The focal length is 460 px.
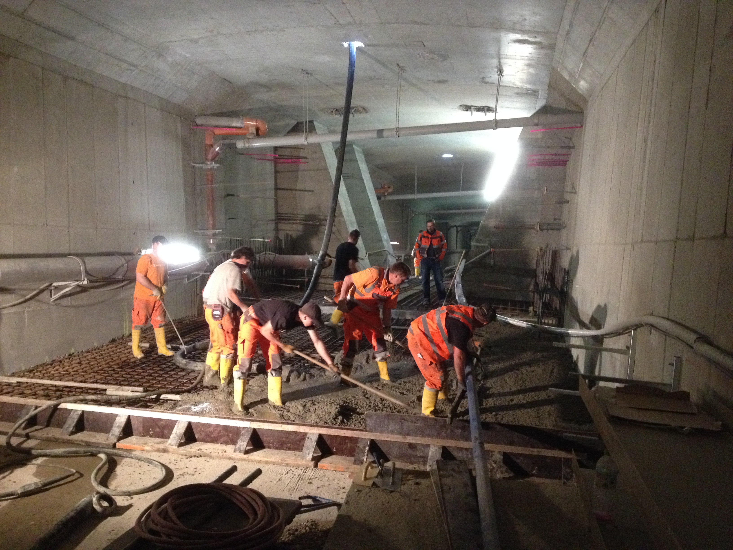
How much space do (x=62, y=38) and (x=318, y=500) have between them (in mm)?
6828

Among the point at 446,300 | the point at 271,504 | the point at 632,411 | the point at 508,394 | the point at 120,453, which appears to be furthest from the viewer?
the point at 446,300

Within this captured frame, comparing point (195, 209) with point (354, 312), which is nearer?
point (354, 312)

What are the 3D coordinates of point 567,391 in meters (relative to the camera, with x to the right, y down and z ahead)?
(1.55, 0.91, 3.59)

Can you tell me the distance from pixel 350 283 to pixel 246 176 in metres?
7.56

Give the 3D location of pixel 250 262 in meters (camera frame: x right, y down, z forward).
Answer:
(-1.46, -0.15, 5.80)

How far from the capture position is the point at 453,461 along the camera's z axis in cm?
336

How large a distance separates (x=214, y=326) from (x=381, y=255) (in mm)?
9016

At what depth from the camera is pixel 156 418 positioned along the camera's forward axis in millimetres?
4523

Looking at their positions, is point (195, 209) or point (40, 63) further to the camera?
point (195, 209)

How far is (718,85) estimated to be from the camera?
2.54 meters

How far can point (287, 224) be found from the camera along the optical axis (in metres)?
13.0

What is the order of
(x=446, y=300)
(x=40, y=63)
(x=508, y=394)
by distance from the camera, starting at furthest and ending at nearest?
1. (x=446, y=300)
2. (x=40, y=63)
3. (x=508, y=394)

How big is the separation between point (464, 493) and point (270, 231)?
1074 centimetres

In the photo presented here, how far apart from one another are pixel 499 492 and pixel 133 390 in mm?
4083

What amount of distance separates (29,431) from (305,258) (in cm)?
733

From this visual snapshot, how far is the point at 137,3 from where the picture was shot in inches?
233

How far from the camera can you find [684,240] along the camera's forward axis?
9.60 ft

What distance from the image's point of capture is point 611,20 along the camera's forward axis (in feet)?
15.8

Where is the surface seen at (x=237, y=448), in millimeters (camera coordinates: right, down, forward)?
(-1181, 1589, 4254)

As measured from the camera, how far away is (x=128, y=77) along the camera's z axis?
25.4ft

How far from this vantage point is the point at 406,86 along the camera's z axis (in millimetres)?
9211

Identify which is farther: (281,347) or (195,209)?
(195,209)
